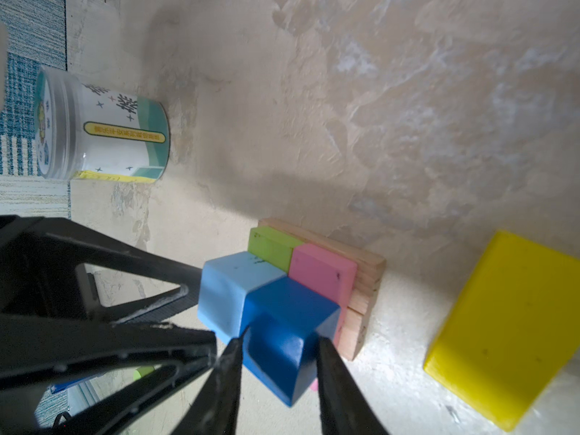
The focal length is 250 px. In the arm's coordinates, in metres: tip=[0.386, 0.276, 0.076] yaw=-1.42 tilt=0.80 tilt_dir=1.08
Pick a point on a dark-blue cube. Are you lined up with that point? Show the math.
Dark-blue cube: at (289, 316)
Where the gripper would land if lowered straight down: (277, 354)
Gap right in the picture ≈ 0.004 m
Gap up in the picture ≈ 0.015 m
Picture right, in the arm's axes = (cos(yaw), sin(yaw)) = (cos(-1.42), sin(-1.42)) = (0.150, -0.989)
Picture up, in the arm's axes = (-sin(yaw), cos(yaw)) = (0.989, 0.150)
Move = gap right × picture right + gap up × picture up = 0.004 × (0.150, -0.989) + 0.015 × (0.989, 0.150) = (0.015, -0.002) m
Target = tip + move = (0.386, 0.276) + (0.015, -0.002) = (0.401, 0.274) m
Distance to move = √(0.015² + (-0.002)²) = 0.015 m
Lined up (within 0.02 m)? 0.015 < 0.02, so yes
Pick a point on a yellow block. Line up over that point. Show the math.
Yellow block: at (536, 298)
Where the gripper would land if lowered straight down: (277, 354)
Gap right in the picture ≈ 0.075 m
Gap up in the picture ≈ 0.025 m
Picture right, in the arm's axes = (cos(yaw), sin(yaw)) = (cos(-1.42), sin(-1.42)) = (0.150, -0.989)
Picture up, in the arm's axes = (-sin(yaw), cos(yaw)) = (0.989, 0.150)
Move = gap right × picture right + gap up × picture up = 0.075 × (0.150, -0.989) + 0.025 × (0.989, 0.150) = (0.036, -0.070) m
Target = tip + move = (0.386, 0.276) + (0.036, -0.070) = (0.422, 0.206) m
Distance to move = √(0.036² + (-0.070)²) = 0.079 m
Already lined up (within 0.02 m)? 0.079 ≥ 0.02, so no
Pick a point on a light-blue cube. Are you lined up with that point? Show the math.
Light-blue cube: at (234, 275)
Where the gripper would land if lowered straight down: (277, 354)
Gap right in the picture ≈ -0.027 m
Gap up in the picture ≈ 0.024 m
Picture right, in the arm's axes = (cos(yaw), sin(yaw)) = (cos(-1.42), sin(-1.42)) = (0.150, -0.989)
Picture up, in the arm's axes = (-sin(yaw), cos(yaw)) = (0.989, 0.150)
Move = gap right × picture right + gap up × picture up = -0.027 × (0.150, -0.989) + 0.024 × (0.989, 0.150) = (0.020, 0.030) m
Target = tip + move = (0.386, 0.276) + (0.020, 0.030) = (0.406, 0.306) m
Distance to move = √(0.020² + 0.030²) = 0.036 m
Lined up (within 0.02 m)? 0.036 ≥ 0.02, so no
